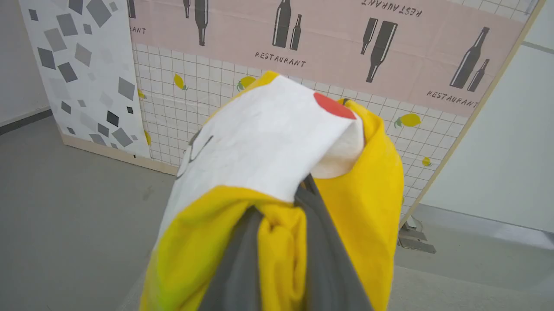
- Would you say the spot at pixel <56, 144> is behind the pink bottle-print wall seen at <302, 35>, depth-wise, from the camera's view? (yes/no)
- yes
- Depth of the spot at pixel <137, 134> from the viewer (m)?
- roughly 0.973 m
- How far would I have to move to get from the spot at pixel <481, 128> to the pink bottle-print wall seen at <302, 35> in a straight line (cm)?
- roughly 87.4 cm
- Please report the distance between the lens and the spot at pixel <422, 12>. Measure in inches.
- roughly 23.1 in
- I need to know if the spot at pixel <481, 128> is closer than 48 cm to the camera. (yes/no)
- no
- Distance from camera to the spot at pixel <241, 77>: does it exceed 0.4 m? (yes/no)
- yes
